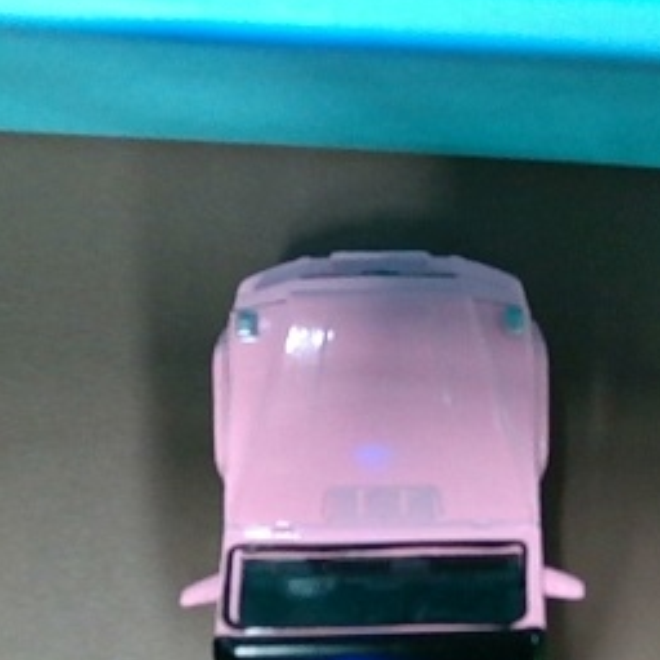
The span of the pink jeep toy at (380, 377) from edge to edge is 2 in.
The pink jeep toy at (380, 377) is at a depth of 6 in.
